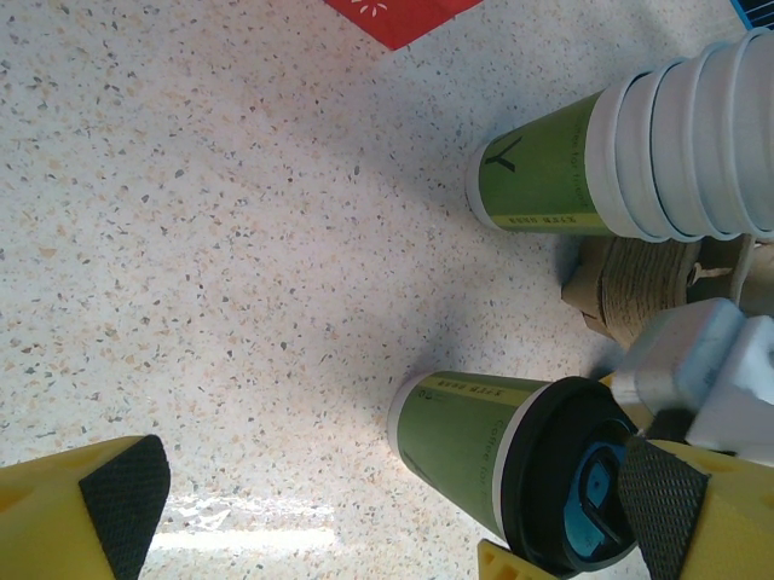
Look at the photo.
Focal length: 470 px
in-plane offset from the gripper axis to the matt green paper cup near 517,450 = right 5.1 centimetres, down 7.5 centimetres
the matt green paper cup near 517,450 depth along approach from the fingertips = 7.7 centimetres
